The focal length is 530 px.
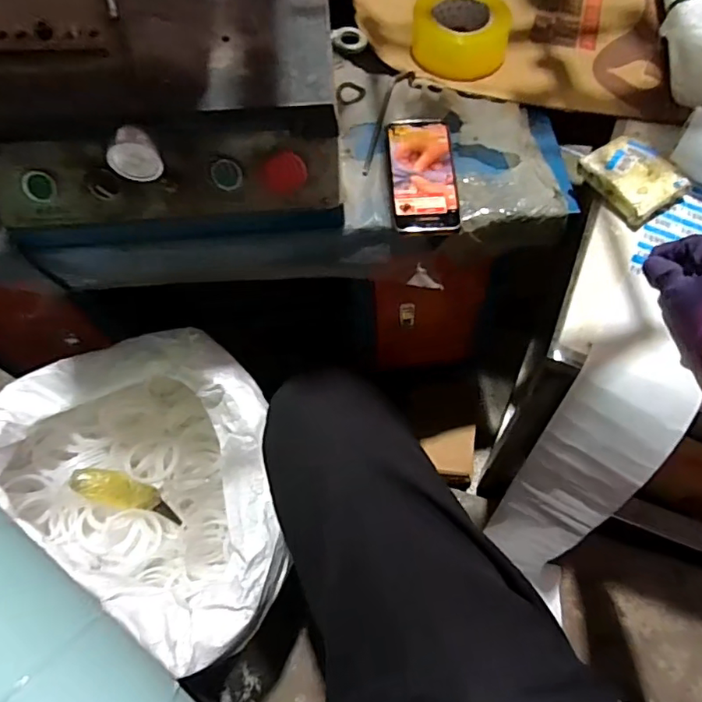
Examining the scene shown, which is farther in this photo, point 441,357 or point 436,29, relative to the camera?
point 441,357

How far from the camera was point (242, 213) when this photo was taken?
1.944 ft

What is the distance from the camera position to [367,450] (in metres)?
0.45

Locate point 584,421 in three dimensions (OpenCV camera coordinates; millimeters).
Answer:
(238, 72, 516)

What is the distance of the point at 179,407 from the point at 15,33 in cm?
43.9

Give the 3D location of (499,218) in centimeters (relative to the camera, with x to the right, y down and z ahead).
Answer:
(17.6, -15.5, 61.3)

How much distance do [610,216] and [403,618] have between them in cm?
46.9

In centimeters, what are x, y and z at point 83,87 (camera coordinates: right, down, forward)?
(-23.2, -23.2, 50.3)

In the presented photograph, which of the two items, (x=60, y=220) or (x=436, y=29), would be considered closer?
(x=60, y=220)

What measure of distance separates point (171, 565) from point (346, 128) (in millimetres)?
590

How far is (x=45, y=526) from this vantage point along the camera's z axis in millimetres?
689

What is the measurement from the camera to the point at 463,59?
0.71m

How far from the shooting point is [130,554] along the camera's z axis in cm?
66.7

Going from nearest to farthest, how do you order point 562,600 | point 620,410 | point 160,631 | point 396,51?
point 620,410, point 160,631, point 396,51, point 562,600

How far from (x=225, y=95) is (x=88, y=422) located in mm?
467

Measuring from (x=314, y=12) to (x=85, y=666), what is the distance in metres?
0.56

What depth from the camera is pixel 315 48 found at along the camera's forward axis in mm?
507

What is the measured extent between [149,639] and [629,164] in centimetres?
70.5

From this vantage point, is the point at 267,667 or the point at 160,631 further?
the point at 267,667

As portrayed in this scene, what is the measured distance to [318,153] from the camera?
1.822 ft

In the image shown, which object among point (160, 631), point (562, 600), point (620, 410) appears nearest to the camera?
point (620, 410)

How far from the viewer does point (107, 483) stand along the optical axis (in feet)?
2.21

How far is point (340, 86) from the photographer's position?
712 mm
